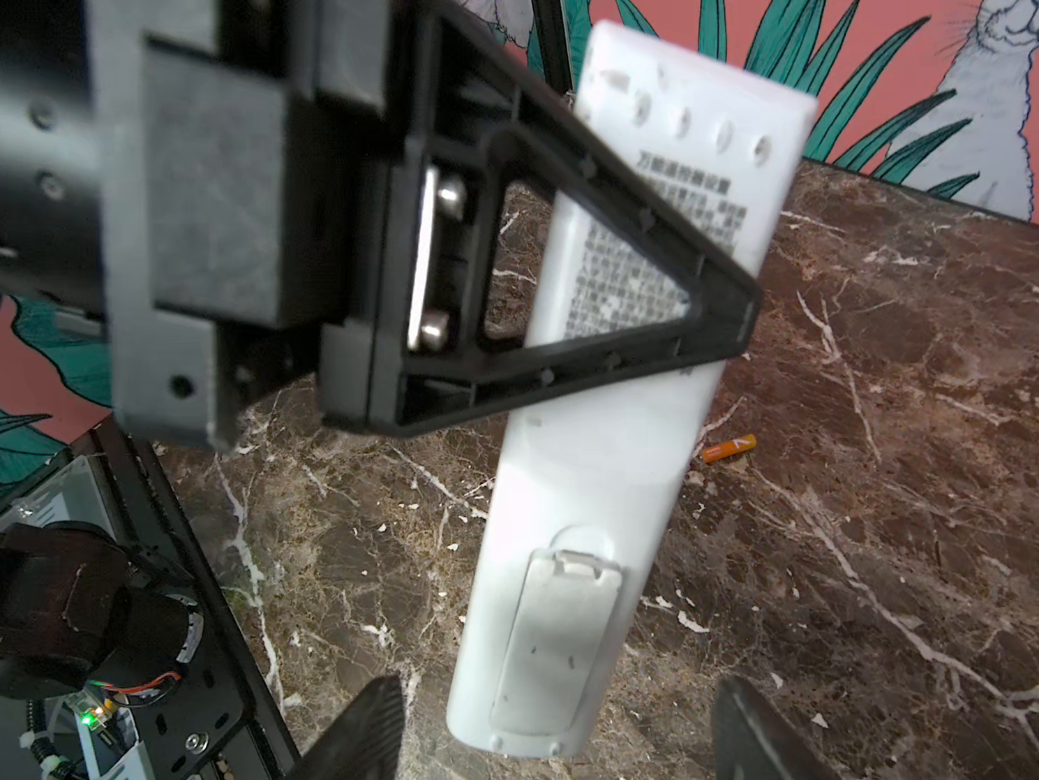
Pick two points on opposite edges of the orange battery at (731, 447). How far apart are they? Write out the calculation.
Actual span: about 4.4 cm
Opposite edges: (702, 457), (756, 439)
Span in pixels = sqrt((756 - 702)^2 + (457 - 439)^2) = 57 px
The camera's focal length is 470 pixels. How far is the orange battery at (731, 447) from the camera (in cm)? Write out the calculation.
Depth = focal length * actual span / span in pixels = 470 * 4.4 / 57 = 36.3 cm
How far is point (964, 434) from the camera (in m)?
0.346
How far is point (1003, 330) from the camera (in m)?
0.381
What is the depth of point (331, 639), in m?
0.366
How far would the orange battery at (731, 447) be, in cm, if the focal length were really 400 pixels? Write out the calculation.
Depth = focal length * actual span / span in pixels = 400 * 4.4 / 57 = 30.9 cm
